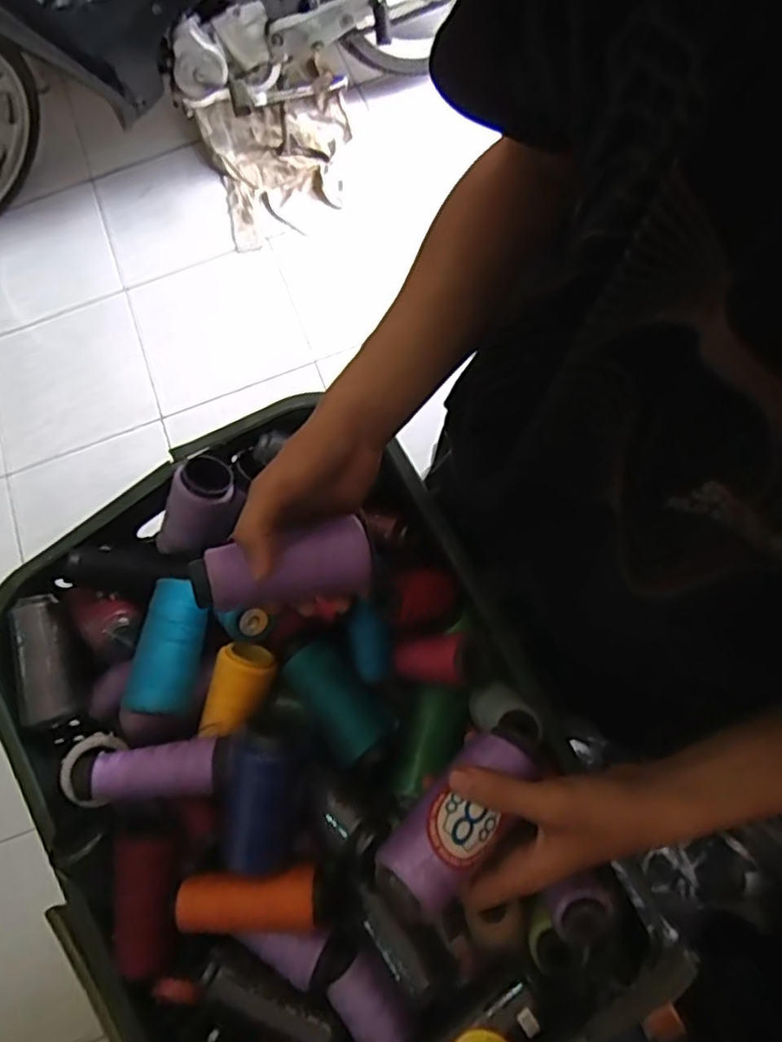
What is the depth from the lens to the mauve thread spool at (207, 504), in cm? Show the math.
Opposite edges: (216, 456), (190, 555)
Real size across the line of sight ≈ 9.5 cm
Size in the image = √((216 - 190)² + (555 - 456)²) = 102 px
Focal length ≈ 640 px
Depth = focal length × real size / size in the image = 640 × 9.5 / 102 = 59.6 cm
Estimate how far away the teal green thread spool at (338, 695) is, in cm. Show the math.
Opposite edges: (302, 646), (376, 752)
Real size across the line of sight ≈ 10.8 cm
Size in the image = √((376 - 302)² + (752 - 646)²) = 129 px
Depth = focal length × real size / size in the image = 640 × 10.8 / 129 = 53.6 cm
